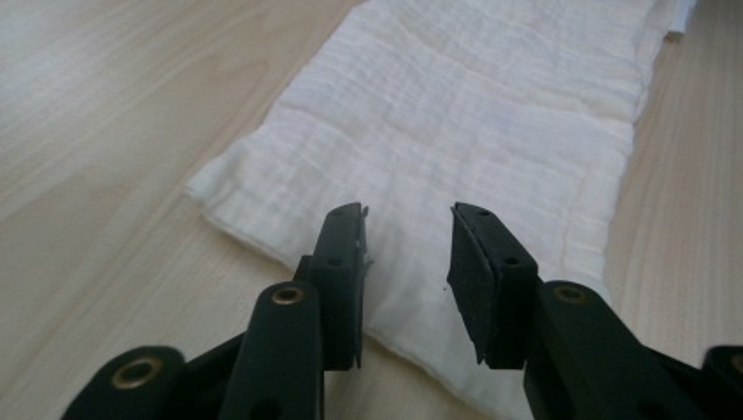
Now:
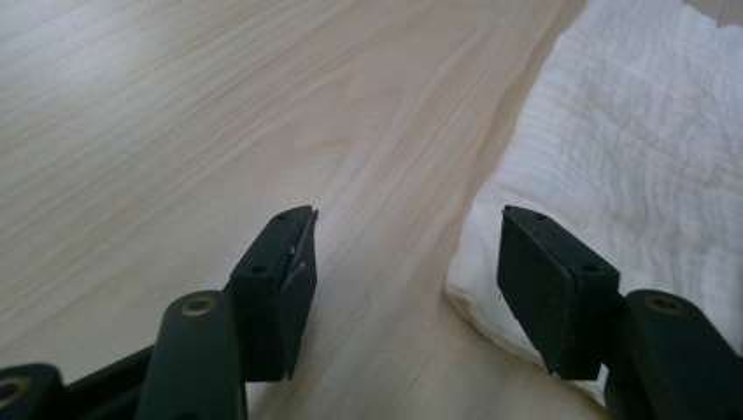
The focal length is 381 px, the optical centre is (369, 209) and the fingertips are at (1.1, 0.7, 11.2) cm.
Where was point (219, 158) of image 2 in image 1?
[149, 87]
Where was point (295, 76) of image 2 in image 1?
[215, 16]
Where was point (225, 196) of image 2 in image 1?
[156, 116]
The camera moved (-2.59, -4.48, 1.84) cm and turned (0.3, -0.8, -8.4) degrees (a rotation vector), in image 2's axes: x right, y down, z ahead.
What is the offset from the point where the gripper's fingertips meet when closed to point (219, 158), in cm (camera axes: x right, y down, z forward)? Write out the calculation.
Match in image 1: (149, 87)
Lens distortion: small
Without the rotation = (149, 87) rotated by (-0.3, 0.8, 8.4) degrees = (176, 60)
Shift in y = 60 - 158 = -98 px
Pixels from centre = 60 - 209 = -149 px
Depth = (focal length · move down - pixels from centre · move ahead) / shift = (381 · (-4.48) - (-149) · 1.84) / (-98) = (-1706.88 - (-274.16)) / (-98) = -1432.72 / (-98) = 14.6 cm
Right of the camera = (x - centre x) · depth / focal length = (219 - 369) · 14.6 / 381 = -5.7 cm
Down from the camera = (y - centre y) · depth / focal length = (158 - 209) · 14.6 / 381 = -2.0 cm
From the fingertips = (right, down, depth) - fingertips = (-5.7, -2.0, 14.6) - (1.1, 0.7, 11.2) = (-6.8, -2.7, 3.4) cm
If I closed now, would that point be between the fingertips? no
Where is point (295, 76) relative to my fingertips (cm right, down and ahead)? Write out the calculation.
Match in image 1: (215, 16)
Lens distortion: small
Without the rotation = (215, 16) rotated by (-0.3, 0.8, 8.4) degrees = (251, 0)
Shift in y = 0 - 76 = -76 px
Pixels from centre = 0 - 209 = -209 px
Depth = (focal length · move down - pixels from centre · move ahead) / shift = (381 · (-4.48) - (-209) · 1.84) / (-76) = (-1706.88 - (-384.56)) / (-76) = -1322.32 / (-76) = 17.4 cm
Right of the camera = (x - centre x) · depth / focal length = (295 - 369) · 17.4 / 381 = -3.4 cm
Down from the camera = (y - centre y) · depth / focal length = (76 - 209) · 17.4 / 381 = -6.1 cm
From the fingertips = (right, down, depth) - fingertips = (-3.4, -6.1, 17.4) - (1.1, 0.7, 11.2) = (-4.5, -6.8, 6.2) cm
If I closed now, would that point be between the fingertips? no
